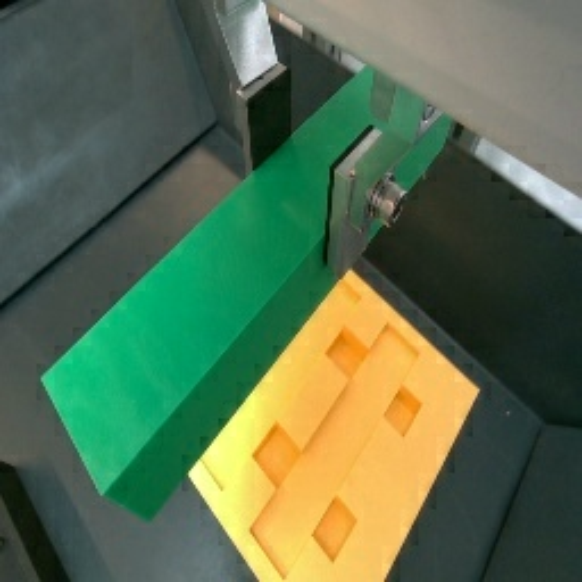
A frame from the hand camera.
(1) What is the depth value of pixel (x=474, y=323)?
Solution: I'd say 38.6 centimetres.
